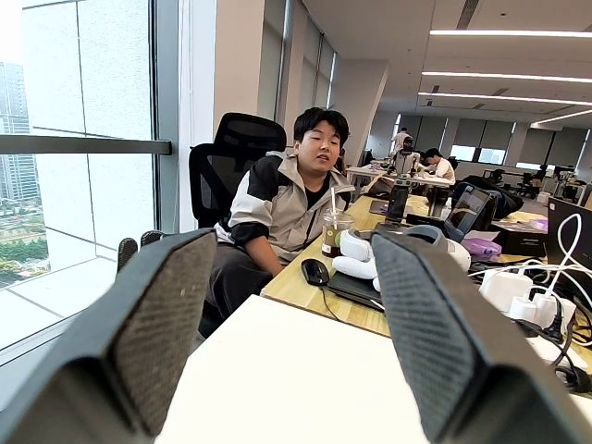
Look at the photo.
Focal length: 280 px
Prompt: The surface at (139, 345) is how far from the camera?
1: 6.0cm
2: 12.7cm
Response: 1

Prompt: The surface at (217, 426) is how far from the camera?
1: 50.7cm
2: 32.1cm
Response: 2

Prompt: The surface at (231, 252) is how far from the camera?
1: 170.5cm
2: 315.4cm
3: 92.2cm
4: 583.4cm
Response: 3

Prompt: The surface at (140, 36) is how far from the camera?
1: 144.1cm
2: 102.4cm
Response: 1

